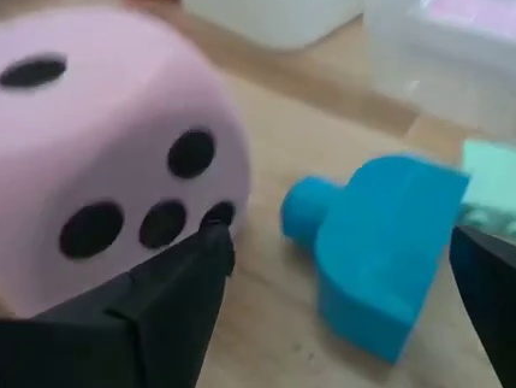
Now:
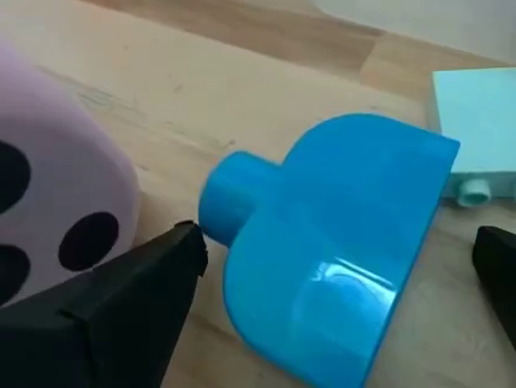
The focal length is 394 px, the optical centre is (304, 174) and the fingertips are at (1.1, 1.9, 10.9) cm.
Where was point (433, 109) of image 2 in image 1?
[460, 165]
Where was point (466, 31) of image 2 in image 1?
[481, 115]
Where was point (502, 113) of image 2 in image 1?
[506, 172]
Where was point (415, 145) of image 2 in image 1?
[436, 177]
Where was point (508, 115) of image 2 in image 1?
[510, 174]
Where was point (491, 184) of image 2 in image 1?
[489, 217]
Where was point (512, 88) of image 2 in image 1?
[514, 157]
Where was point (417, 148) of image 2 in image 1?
[438, 180]
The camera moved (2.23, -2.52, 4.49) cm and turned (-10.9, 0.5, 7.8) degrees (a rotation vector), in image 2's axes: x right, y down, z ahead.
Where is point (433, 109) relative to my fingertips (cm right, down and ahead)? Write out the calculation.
Match in image 1: (460, 165)
Lens distortion: small
Without the rotation = (460, 165) rotated by (10.9, -0.5, -7.8) degrees = (452, 67)
Disparity in y = 67 − 109 = -42 px
Pixels from centre = 67 − 174 = -107 px
Depth = (focal length × move down − pixels from centre × move ahead) ÷ disparity = (394 × (-2.52) − (-107) × 4.49) ÷ (-42) = (-992.88 − (-480.43)) ÷ (-42) = -512.45 ÷ (-42) = 12.2 cm
Right of the camera = (x − centre x) × depth ÷ focal length = (433 − 304) × 12.2 ÷ 394 = 4.0 cm
Down from the camera = (y − centre y) × depth ÷ focal length = (109 − 174) × 12.2 ÷ 394 = -2.0 cm
From the fingertips = (right, down, depth) − fingertips = (4.0, -2.0, 12.2) − (1.1, 1.9, 10.9) = (2.9, -3.9, 1.3) cm
Between the fingers? no
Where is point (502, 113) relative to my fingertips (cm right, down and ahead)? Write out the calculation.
Match in image 1: (506, 172)
Lens distortion: small
Without the rotation = (506, 172) rotated by (10.9, -0.5, -7.8) degrees = (500, 68)
Disparity in y = 68 − 113 = -45 px
Pixels from centre = 68 − 174 = -106 px
Depth = (focal length × move down − pixels from centre × move ahead) ÷ disparity = (394 × (-2.52) − (-106) × 4.49) ÷ (-45) = (-992.88 − (-475.94)) ÷ (-45) = -516.94 ÷ (-45) = 11.5 cm
Right of the camera = (x − centre x) × depth ÷ focal length = (502 − 304) × 11.5 ÷ 394 = 5.8 cm
Down from the camera = (y − centre y) × depth ÷ focal length = (113 − 174) × 11.5 ÷ 394 = -1.8 cm
From the fingertips = (right, down, depth) − fingertips = (5.8, -1.8, 11.5) − (1.1, 1.9, 10.9) = (4.7, -3.7, 0.6) cm
Between the fingers? no
